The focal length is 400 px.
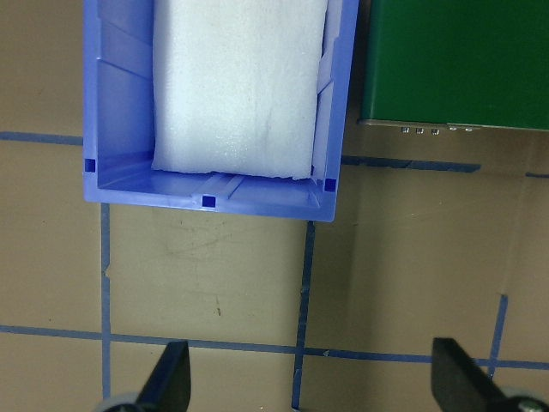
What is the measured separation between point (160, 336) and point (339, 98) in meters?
0.358

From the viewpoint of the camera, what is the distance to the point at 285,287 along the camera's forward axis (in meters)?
0.473

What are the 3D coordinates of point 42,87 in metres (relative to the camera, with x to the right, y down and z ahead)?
(-0.257, -0.128, 0.431)

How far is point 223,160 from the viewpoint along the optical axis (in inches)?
16.38

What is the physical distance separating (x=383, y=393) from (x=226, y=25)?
0.467m

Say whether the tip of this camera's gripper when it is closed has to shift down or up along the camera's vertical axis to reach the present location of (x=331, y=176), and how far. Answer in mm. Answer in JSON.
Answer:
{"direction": "up", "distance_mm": 81}

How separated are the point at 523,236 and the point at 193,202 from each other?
38.2 cm

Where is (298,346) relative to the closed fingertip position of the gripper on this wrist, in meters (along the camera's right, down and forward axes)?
(0.014, 0.115, 0.328)

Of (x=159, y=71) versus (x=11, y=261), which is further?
(x=11, y=261)

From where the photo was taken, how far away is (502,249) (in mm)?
462

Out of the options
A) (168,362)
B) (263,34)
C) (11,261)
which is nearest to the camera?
(168,362)

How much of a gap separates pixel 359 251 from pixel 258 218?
12.5 centimetres

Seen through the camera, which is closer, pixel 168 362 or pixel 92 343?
pixel 168 362

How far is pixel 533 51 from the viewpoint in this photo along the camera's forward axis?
0.354 metres

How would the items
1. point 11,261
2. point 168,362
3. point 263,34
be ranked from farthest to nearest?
1. point 11,261
2. point 263,34
3. point 168,362

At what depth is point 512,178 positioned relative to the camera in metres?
0.445

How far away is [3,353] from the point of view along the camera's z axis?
49.4 cm

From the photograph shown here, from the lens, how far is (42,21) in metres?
0.417

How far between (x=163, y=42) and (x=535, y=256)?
47.6 centimetres

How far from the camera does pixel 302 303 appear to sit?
47.7cm

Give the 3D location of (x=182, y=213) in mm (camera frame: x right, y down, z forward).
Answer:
(-110, 9, 456)

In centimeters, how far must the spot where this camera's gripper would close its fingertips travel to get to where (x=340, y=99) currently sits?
21.1

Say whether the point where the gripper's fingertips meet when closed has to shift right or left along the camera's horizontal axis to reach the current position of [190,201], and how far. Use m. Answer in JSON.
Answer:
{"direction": "left", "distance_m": 0.082}

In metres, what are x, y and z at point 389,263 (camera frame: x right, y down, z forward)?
(0.130, 0.068, 0.466)

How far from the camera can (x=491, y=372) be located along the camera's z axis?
494mm

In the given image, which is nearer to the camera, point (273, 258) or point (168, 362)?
point (168, 362)

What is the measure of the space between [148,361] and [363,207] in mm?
325
